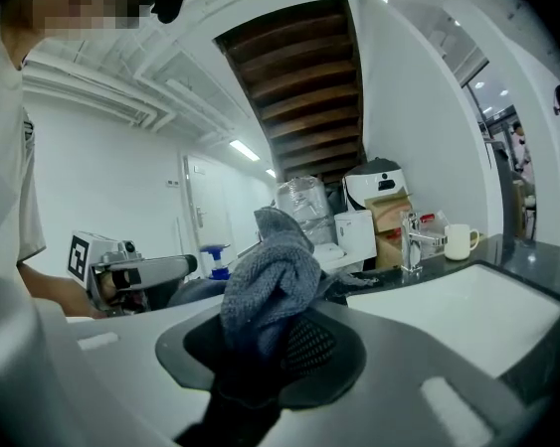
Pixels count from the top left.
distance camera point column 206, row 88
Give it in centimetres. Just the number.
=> 135
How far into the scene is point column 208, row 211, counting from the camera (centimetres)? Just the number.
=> 230
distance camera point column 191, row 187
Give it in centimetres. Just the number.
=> 199
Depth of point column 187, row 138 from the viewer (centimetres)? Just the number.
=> 201
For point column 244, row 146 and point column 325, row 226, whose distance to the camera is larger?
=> point column 244, row 146
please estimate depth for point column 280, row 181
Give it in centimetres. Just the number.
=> 241
